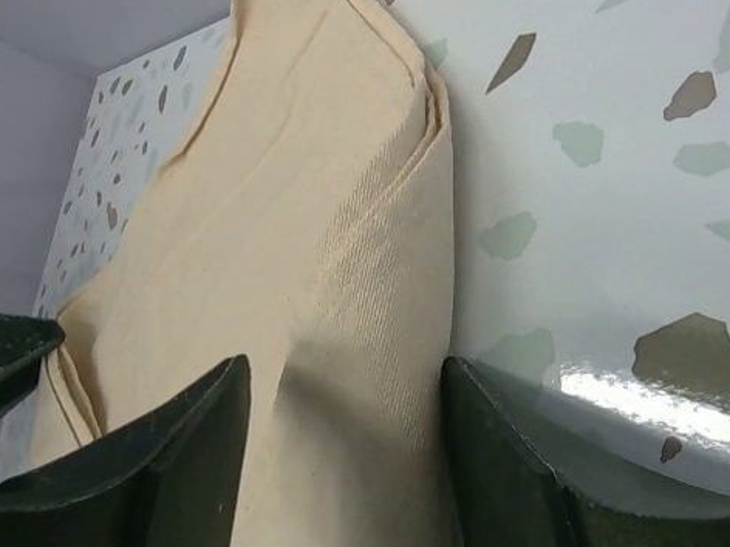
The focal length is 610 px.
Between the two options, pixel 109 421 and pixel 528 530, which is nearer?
pixel 528 530

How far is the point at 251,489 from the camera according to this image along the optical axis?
18.4cm

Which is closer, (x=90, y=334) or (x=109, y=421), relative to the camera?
(x=109, y=421)

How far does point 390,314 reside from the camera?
0.484ft

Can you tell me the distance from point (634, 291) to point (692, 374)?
20 mm

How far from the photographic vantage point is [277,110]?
9.61 inches

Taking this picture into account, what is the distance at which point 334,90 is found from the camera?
21.5 cm

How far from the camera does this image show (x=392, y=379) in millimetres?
143

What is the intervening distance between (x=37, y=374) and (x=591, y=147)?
33.0 cm

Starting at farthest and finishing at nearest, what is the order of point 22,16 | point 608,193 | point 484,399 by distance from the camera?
point 22,16 → point 608,193 → point 484,399

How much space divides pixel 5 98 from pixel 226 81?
0.318 m

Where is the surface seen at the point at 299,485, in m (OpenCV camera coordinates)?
(-0.017, 0.054, 0.152)

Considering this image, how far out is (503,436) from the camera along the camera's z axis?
0.307ft

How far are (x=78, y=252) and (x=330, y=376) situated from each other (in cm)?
33.7

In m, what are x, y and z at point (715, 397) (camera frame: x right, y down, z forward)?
(0.062, 0.022, 0.108)

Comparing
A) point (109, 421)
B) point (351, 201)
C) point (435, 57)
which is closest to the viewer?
point (351, 201)

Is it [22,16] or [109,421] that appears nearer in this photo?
[109,421]

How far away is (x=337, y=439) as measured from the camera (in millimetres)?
146

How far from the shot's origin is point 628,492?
2.73 inches

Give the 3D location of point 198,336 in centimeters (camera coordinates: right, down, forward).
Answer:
(-6.7, 2.5, 24.1)

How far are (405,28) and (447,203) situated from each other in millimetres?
75

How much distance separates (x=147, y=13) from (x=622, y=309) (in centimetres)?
33.4

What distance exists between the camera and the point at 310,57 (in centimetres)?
23.1
